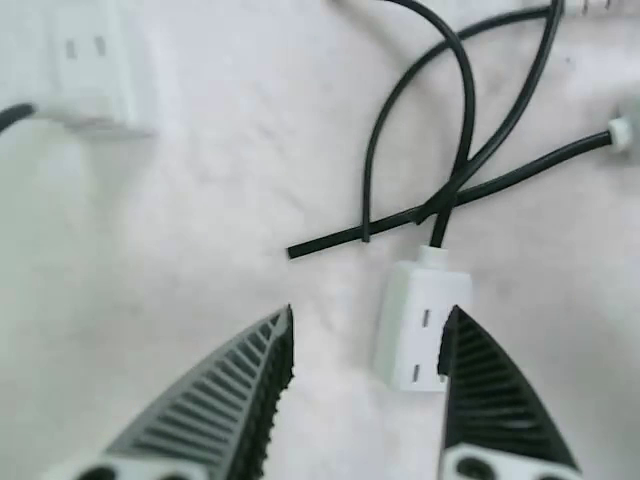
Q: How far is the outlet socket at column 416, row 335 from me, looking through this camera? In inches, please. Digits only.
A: 6.9
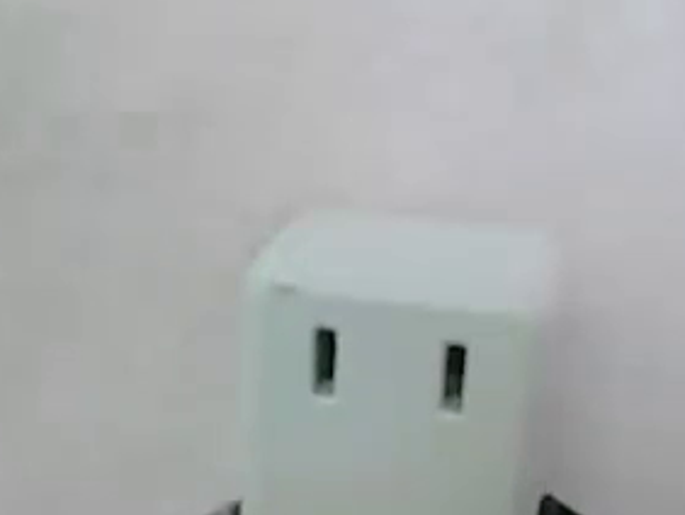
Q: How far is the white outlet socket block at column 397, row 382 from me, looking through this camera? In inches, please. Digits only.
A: 4.2
